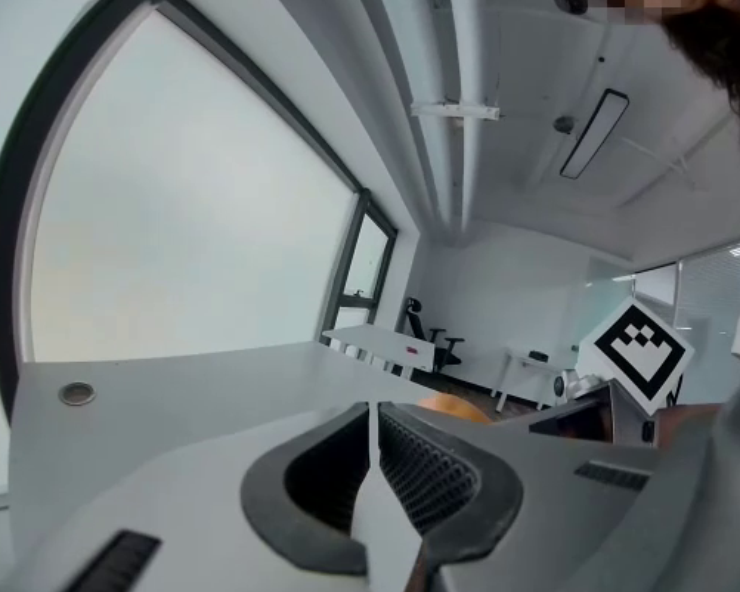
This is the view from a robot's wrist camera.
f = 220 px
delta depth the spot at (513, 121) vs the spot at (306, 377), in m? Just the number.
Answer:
1.10
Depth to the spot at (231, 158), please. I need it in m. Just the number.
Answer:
0.69
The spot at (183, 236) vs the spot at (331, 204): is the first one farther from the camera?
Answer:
No
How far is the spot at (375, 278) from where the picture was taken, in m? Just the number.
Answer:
2.23
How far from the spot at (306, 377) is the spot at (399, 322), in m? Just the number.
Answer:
1.88
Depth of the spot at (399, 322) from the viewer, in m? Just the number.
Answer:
2.39
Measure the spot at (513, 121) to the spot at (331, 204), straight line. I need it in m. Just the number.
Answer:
2.11
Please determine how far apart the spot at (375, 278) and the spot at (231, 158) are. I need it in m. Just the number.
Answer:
1.69
